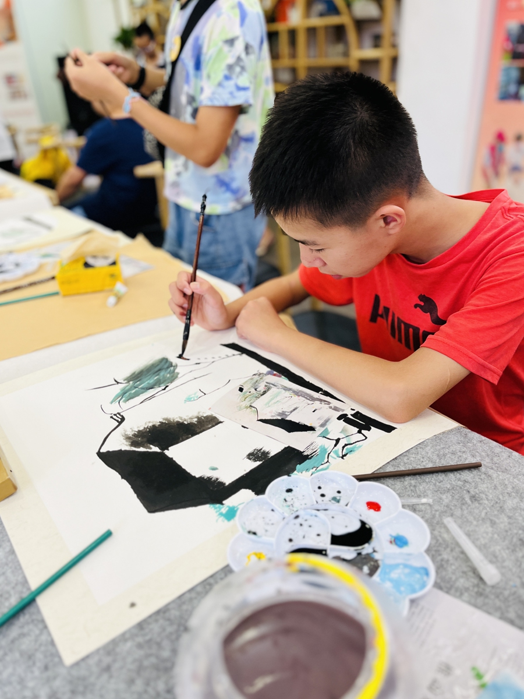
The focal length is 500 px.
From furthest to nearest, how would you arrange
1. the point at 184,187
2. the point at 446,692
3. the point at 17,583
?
the point at 184,187 → the point at 17,583 → the point at 446,692

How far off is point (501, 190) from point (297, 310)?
181 centimetres

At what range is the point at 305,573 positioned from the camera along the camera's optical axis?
356 millimetres

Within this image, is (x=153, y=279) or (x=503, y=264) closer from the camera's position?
(x=503, y=264)

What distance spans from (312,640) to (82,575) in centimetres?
24

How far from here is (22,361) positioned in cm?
84

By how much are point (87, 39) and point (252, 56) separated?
5685 millimetres

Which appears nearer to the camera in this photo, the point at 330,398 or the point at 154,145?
the point at 330,398

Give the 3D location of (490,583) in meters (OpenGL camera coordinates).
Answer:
(0.20, -0.20, -0.43)

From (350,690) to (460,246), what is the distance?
0.62 meters

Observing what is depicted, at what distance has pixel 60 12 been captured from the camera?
5.37 meters

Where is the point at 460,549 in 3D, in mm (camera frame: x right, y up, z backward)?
(186, -187, -463)

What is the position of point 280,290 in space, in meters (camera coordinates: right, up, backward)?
(0.04, 0.12, -1.04)

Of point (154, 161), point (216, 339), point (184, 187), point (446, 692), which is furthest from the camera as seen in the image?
point (154, 161)

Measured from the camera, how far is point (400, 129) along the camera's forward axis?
0.67 m

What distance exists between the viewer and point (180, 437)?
25.0 inches

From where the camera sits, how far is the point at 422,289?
816mm

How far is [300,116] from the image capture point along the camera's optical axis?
2.13ft

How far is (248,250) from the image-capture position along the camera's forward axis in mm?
1348

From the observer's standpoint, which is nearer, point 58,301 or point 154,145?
point 58,301

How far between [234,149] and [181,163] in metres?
0.15

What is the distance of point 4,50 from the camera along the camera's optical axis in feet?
16.4

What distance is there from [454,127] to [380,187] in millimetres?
2306
